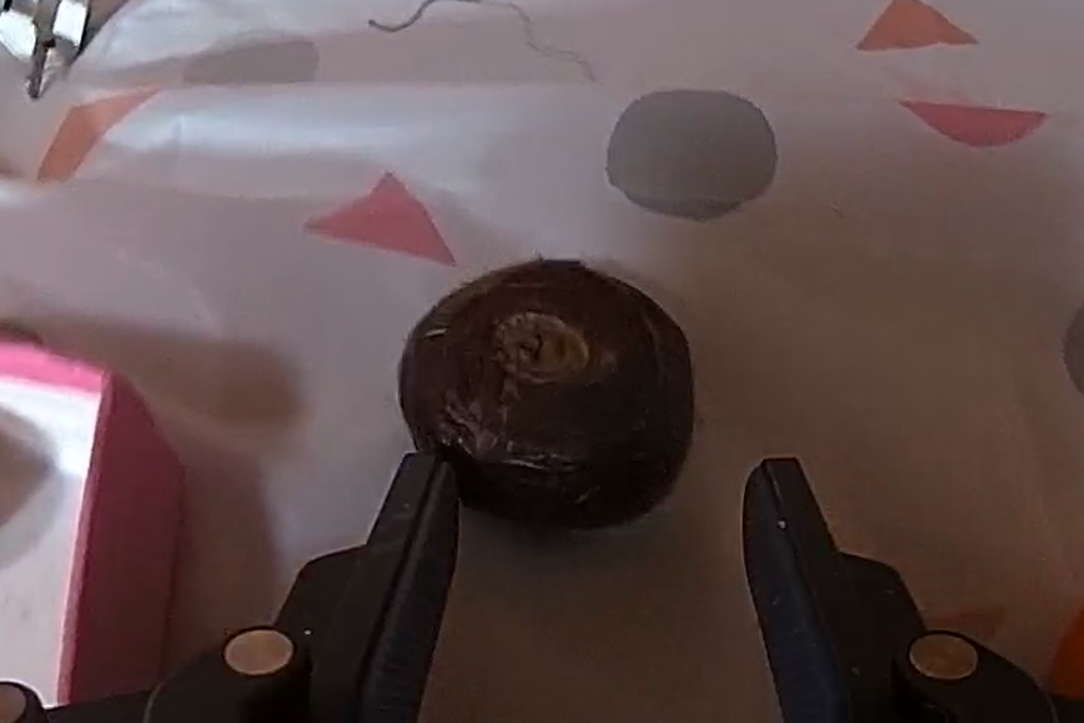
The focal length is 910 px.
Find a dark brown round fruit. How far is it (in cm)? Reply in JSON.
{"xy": [549, 380], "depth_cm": 12.7}
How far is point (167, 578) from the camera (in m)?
0.115
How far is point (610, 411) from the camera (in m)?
0.128
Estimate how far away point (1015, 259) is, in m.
0.173
